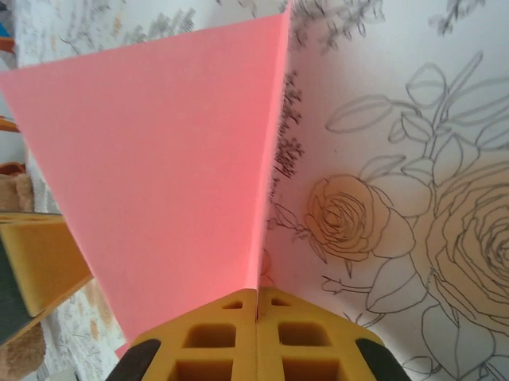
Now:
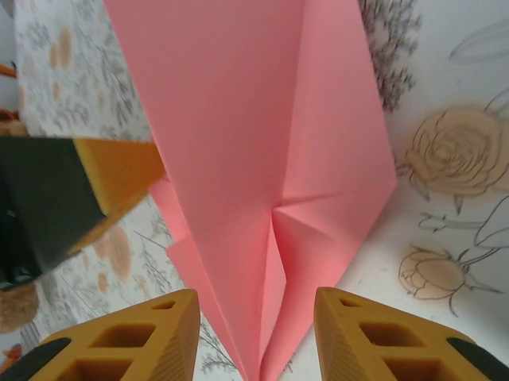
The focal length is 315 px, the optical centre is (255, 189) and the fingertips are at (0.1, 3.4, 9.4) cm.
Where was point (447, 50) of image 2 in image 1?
[323, 121]
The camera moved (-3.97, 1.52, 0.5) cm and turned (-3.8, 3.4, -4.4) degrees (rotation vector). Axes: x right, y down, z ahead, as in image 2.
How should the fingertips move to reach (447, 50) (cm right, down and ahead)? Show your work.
In image 1: (323, 121)
Lens distortion: small
Without the rotation = (323, 121) rotated by (3.8, -3.4, 4.4) degrees = (310, 104)
Shift in x = 310 - 447 = -137 px
Pixels from centre = 310 - 255 = 55 px
Depth = (focal length * move right - pixels from centre * move ahead) / shift = (315 * (-3.97) - 55 * 0.5) / (-137) = (-1250.55 - 27.5) / (-137) = -1278.05 / (-137) = 9.3 cm
Right of the camera = (x - centre x) * depth / focal length = (447 - 255) * 9.3 / 315 = 5.7 cm
Down from the camera = (y - centre y) * depth / focal length = (50 - 189) * 9.3 / 315 = -4.1 cm
Offset = (right, down, depth) - fingertips = (5.7, -4.1, 9.3) - (0.1, 3.4, 9.4) = (5.6, -7.5, -0.1) cm
Would the fingertips close on that exact spot? no
